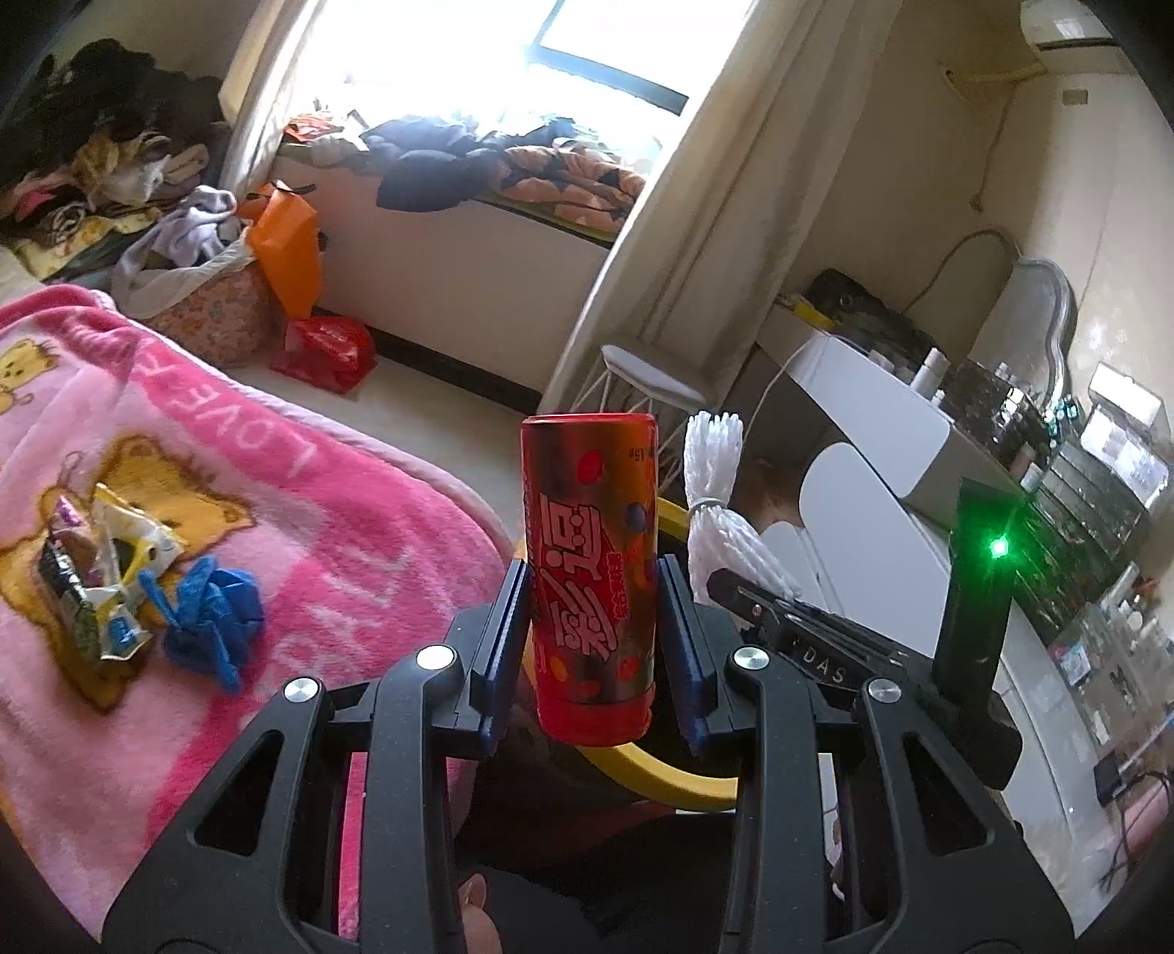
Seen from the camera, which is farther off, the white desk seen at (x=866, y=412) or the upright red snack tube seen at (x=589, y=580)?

the white desk

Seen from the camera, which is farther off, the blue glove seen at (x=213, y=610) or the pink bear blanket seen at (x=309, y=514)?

the pink bear blanket

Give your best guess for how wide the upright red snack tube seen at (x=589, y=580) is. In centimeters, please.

3.1 cm

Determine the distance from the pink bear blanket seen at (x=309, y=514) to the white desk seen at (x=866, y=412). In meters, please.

0.796 m

